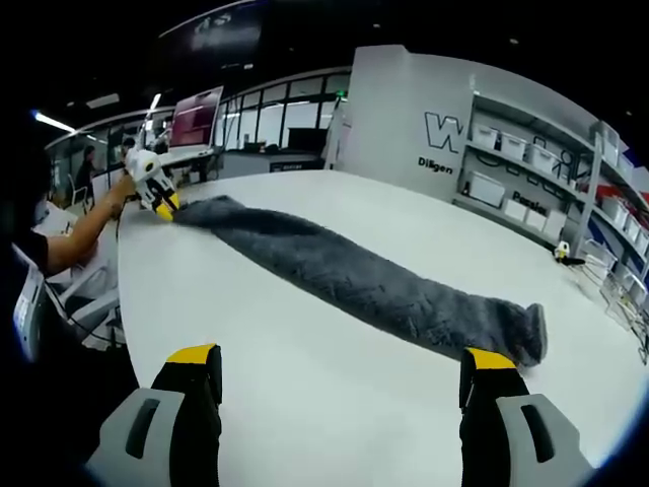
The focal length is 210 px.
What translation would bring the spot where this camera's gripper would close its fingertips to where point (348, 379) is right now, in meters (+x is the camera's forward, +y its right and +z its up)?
(0.031, -0.001, -0.052)

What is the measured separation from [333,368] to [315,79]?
15.336 ft

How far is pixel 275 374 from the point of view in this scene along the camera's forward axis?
0.15 metres

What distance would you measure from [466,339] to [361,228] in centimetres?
32.7

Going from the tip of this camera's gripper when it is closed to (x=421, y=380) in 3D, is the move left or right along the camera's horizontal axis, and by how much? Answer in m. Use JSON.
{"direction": "right", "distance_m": 0.067}

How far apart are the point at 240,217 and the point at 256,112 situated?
5602 millimetres

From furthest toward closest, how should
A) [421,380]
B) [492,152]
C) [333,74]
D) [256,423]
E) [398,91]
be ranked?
[333,74] > [398,91] > [492,152] > [421,380] > [256,423]

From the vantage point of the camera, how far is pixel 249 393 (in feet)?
0.43

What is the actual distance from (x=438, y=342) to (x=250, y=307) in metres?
0.20

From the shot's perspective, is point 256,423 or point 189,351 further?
point 256,423

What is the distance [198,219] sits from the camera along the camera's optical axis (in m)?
0.36

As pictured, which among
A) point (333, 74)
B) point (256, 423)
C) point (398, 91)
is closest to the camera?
point (256, 423)

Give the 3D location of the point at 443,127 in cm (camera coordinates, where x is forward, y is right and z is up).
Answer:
(207.5, 132.4, 155.5)

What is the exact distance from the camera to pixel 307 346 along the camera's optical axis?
185mm

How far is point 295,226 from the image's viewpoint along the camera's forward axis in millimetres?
324

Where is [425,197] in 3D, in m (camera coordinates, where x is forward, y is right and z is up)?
(0.963, 0.436, 0.273)

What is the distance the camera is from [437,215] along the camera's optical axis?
703mm

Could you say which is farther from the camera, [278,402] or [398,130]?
[398,130]

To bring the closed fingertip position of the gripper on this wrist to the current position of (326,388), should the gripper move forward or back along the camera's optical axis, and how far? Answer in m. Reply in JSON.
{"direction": "forward", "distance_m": 0.021}

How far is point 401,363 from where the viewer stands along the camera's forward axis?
0.18m

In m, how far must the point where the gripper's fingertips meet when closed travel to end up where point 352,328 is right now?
0.09

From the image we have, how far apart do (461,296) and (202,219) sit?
1.489ft

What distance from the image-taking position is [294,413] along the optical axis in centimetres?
12.5

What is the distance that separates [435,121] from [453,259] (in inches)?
101.14

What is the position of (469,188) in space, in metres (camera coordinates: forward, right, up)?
(1.926, 1.434, 0.703)

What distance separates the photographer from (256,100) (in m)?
4.16

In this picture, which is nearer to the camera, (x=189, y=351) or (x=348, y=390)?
(x=189, y=351)
